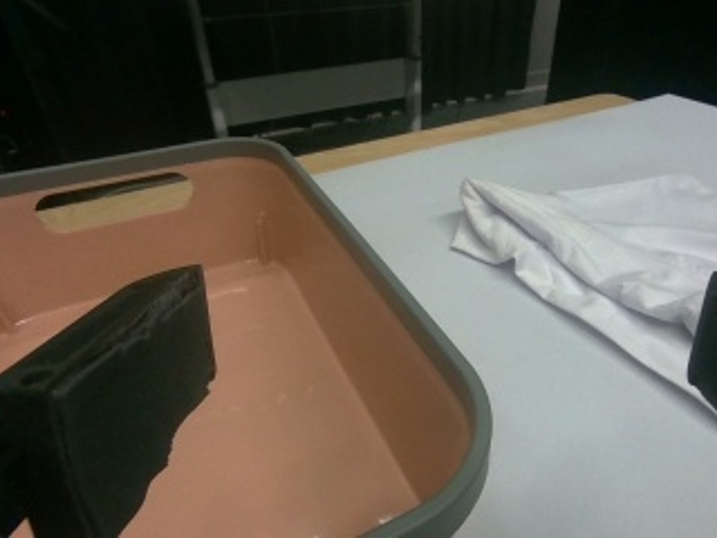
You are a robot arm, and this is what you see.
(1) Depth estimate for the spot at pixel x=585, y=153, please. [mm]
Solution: The spot at pixel x=585, y=153 sits about 486 mm away.
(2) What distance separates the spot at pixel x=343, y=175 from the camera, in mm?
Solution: I'd estimate 473 mm.
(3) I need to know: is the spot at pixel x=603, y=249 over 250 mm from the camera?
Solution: Yes.
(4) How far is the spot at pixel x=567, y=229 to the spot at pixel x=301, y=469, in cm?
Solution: My estimate is 25.2 cm.
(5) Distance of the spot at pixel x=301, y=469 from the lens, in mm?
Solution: That's 221 mm.
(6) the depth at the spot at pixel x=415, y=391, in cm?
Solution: Its depth is about 18.0 cm.
